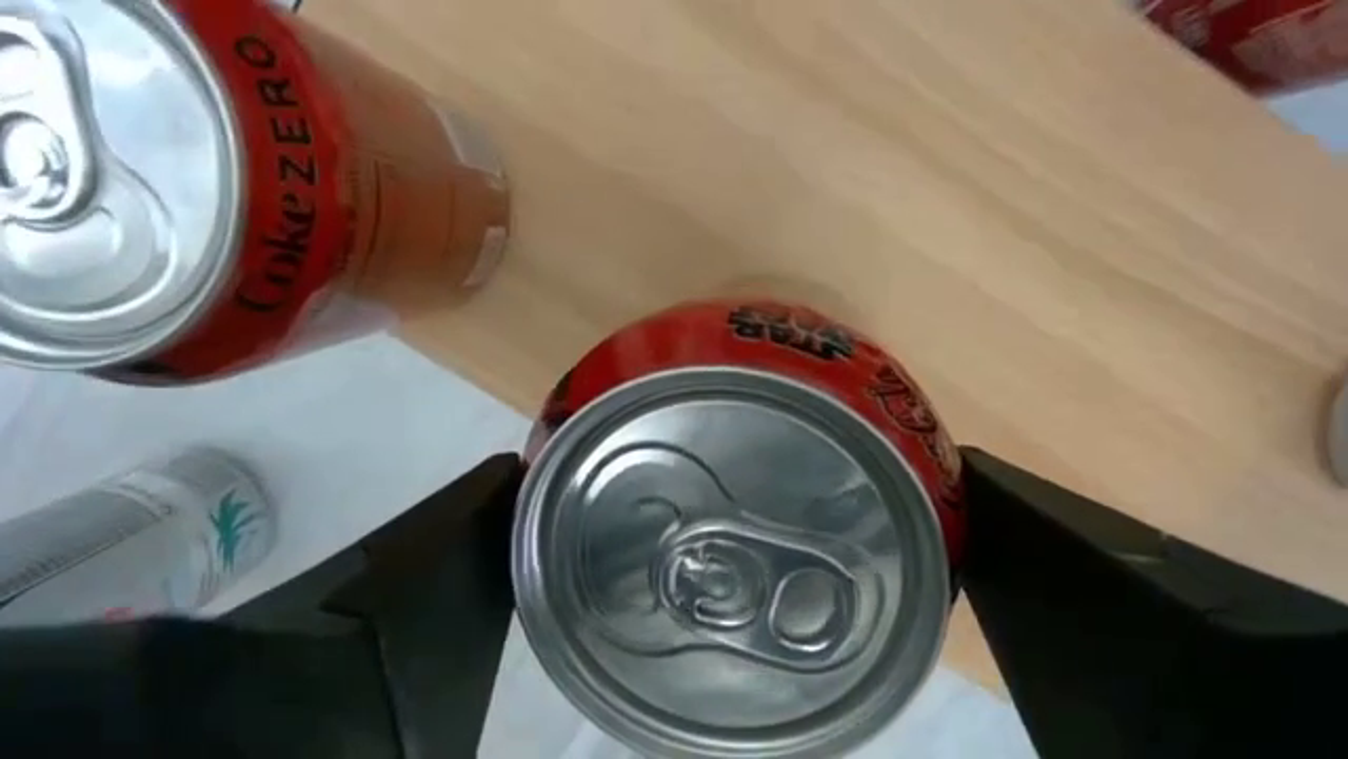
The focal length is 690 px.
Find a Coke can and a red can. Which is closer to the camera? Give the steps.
Coke can: pixel (742, 509), depth ≈ 8.7 cm
Red can: pixel (1275, 41), depth ≈ 18.6 cm
Depths: 8.7 < 18.6
Closer: Coke can
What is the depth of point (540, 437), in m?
0.094
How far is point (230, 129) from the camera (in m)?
0.091
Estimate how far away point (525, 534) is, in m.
0.090
